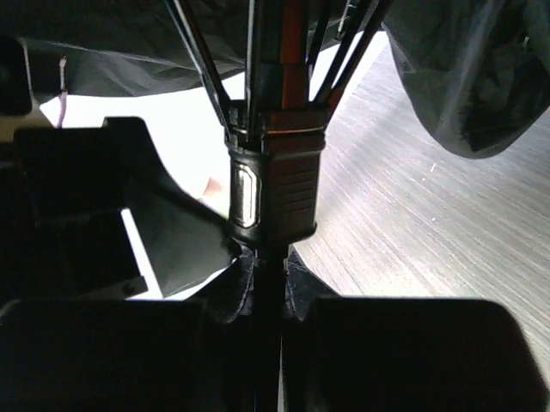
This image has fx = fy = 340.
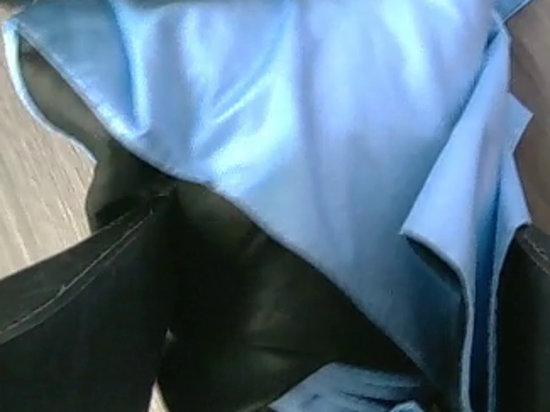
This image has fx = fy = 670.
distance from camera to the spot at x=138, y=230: 128 mm
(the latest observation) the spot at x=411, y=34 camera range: 122 mm
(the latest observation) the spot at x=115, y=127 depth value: 117 mm
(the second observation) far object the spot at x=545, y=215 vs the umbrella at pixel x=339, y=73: the spot at x=545, y=215
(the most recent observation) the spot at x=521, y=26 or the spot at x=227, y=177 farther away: the spot at x=521, y=26
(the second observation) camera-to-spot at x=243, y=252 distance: 128 mm
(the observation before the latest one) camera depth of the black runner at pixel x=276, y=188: 81 mm
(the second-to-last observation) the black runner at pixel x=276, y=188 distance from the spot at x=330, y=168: 489 mm
